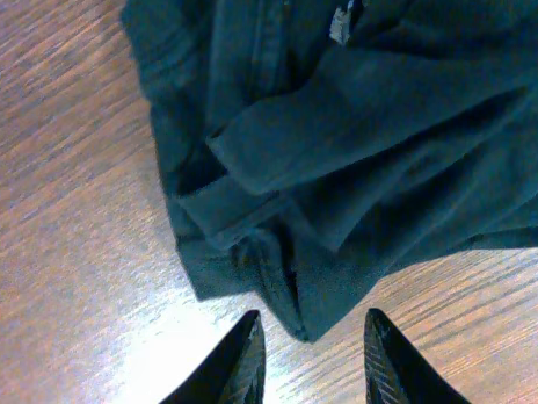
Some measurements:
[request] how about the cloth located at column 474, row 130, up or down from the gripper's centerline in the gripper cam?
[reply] up
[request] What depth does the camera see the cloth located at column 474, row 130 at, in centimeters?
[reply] 13.0
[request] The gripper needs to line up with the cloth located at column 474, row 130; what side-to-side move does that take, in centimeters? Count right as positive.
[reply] 5.5
